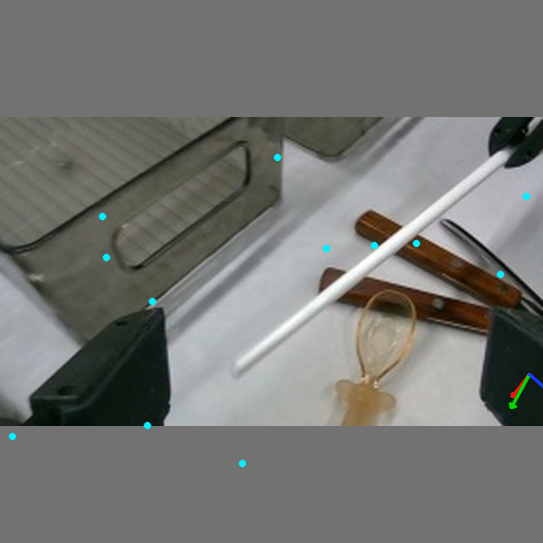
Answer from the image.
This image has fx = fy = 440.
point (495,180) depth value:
29.3 cm
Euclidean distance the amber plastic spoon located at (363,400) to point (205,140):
13.4 cm
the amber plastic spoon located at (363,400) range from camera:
18.8 cm
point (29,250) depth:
15.8 cm
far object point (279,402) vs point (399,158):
point (399,158)
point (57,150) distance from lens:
31.2 cm
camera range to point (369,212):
26.0 cm
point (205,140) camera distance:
19.6 cm
